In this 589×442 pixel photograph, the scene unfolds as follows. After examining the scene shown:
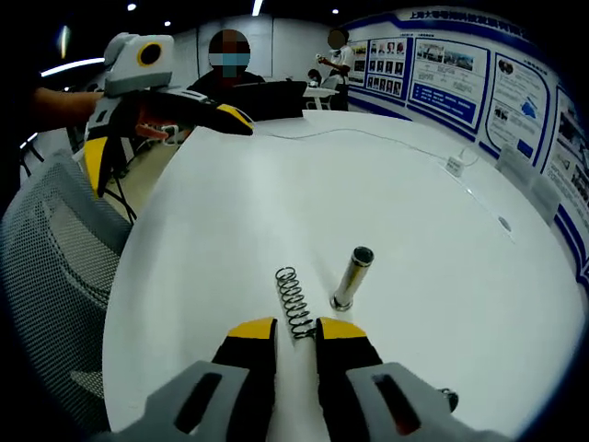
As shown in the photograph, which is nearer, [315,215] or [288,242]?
[288,242]

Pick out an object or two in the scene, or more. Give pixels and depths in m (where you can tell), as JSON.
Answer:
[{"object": "grey mesh chair", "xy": [55, 266]}, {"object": "seated person", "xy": [217, 83]}, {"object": "coiled metal spring", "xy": [293, 302], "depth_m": 0.130}]

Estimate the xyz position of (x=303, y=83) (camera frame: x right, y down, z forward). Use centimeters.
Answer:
(1.6, -42.0, 44.9)

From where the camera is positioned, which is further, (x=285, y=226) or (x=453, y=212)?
(x=453, y=212)

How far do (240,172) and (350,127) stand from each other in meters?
0.367

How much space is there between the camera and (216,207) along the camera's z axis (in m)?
0.209

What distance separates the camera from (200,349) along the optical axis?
102 millimetres

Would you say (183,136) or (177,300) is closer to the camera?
(177,300)

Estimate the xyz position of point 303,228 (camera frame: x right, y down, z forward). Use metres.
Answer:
(0.005, 0.001, 0.187)

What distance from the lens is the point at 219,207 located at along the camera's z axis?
209 millimetres

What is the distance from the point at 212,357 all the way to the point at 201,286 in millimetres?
59

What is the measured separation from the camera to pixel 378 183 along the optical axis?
25.6 cm

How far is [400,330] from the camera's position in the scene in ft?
0.375

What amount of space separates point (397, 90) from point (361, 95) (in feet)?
3.520

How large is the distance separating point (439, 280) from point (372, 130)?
0.479 m

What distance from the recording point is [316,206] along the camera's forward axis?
0.212 m

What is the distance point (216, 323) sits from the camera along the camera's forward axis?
0.118 metres

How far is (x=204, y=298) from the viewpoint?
131mm
